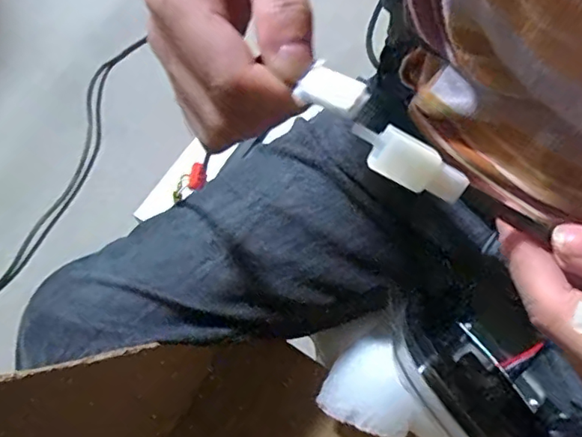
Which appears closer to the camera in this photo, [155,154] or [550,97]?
[550,97]

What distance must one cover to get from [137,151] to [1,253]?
20.40 inches

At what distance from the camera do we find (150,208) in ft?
2.309

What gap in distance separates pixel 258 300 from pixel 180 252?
7.0cm

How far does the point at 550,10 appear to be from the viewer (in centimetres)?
22.3

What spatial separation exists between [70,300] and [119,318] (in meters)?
0.045

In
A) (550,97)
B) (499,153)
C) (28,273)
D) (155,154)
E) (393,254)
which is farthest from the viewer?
(155,154)

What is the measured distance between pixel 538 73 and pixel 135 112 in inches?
32.70

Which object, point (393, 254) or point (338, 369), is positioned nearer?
point (393, 254)

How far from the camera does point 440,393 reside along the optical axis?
12.17 inches

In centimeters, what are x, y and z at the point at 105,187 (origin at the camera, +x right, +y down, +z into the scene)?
(-32.1, -5.4, 93.9)

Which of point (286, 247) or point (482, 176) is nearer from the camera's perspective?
point (482, 176)

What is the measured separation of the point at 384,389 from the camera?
0.435m

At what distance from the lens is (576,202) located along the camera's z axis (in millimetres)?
297

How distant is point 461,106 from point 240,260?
7.38 inches

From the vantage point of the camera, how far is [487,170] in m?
0.328

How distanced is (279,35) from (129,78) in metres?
0.890

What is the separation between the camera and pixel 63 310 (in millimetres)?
408

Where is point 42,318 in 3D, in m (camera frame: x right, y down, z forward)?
(-0.189, 0.076, 0.412)

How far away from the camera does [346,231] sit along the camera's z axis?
401 millimetres

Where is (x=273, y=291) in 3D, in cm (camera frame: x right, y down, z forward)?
(-1.3, 5.5, 40.6)

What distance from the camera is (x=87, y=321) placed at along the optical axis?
39.9 cm

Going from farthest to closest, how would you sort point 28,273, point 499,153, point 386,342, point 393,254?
point 28,273 → point 386,342 → point 393,254 → point 499,153
